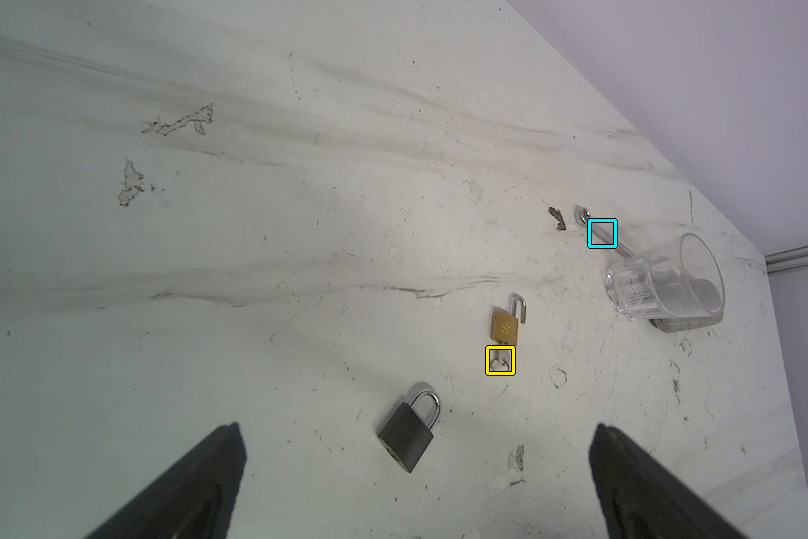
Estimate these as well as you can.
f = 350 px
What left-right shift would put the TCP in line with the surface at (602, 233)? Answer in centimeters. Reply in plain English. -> For the surface at (602, 233): 23.6 centimeters to the right.
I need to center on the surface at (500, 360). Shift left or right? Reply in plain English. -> Confirmed: right.
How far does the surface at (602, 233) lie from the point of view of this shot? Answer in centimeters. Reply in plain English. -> Around 45.2 centimeters.
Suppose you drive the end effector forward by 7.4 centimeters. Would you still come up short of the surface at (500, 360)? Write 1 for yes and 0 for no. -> 1
